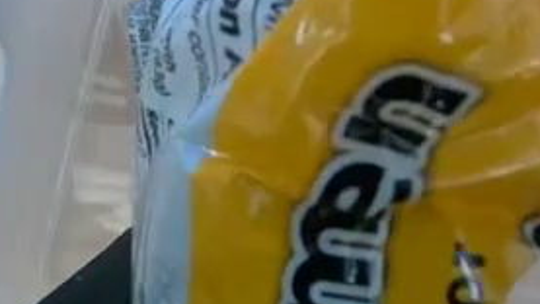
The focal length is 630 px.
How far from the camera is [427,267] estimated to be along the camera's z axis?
0.199 feet

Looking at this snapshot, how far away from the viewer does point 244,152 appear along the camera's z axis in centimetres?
6.1

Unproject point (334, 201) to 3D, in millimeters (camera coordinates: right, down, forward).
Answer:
(6, 5, 61)

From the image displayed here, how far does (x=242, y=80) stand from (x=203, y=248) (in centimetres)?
1.7

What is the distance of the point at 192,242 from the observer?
0.203 feet

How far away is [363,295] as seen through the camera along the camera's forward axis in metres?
0.06

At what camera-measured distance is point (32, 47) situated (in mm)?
150

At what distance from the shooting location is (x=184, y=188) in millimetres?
63

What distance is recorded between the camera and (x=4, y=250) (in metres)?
0.17

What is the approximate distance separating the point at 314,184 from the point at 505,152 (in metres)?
0.02

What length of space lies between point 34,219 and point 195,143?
11.8 centimetres

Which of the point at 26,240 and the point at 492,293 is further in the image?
the point at 26,240

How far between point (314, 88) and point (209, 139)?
0.01 meters

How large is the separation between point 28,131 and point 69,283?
8.9cm

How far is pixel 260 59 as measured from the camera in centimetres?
6.2

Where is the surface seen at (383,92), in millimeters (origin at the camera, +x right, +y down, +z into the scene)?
(10, -5, 60)

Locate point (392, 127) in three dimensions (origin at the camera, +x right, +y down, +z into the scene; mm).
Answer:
(11, -2, 60)

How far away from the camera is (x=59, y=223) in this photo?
0.544ft

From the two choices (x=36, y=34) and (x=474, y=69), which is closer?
(x=474, y=69)

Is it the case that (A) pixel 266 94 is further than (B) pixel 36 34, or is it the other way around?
(B) pixel 36 34
